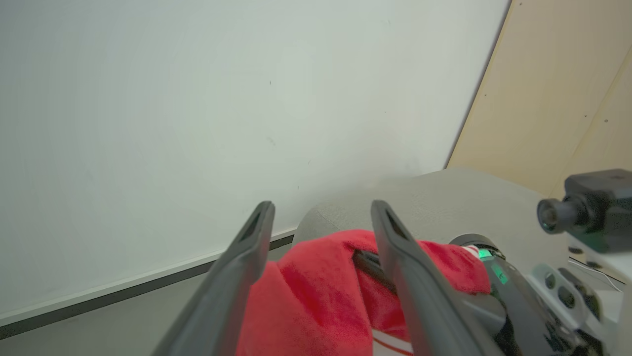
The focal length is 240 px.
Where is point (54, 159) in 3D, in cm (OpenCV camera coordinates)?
(-50.6, -5.6, 43.7)

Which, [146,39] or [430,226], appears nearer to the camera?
[146,39]

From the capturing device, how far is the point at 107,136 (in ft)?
1.571

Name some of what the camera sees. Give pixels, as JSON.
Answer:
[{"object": "clothing", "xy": [306, 297]}]

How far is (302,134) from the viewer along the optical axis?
2.599ft

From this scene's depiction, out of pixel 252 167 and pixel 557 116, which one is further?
pixel 557 116

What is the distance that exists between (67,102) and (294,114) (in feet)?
1.683

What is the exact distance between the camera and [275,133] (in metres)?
0.726

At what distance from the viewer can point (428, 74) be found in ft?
3.564

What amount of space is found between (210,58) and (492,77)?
1395 mm

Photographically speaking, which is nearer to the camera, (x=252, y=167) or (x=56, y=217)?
(x=56, y=217)

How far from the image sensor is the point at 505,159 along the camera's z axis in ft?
4.155

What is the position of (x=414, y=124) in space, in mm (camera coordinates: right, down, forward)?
(487, -320, 1189)

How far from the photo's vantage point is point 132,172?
534mm

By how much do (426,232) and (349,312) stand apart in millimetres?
529

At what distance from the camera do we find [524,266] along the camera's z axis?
499mm

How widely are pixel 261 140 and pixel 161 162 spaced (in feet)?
0.869

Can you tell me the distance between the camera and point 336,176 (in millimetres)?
986
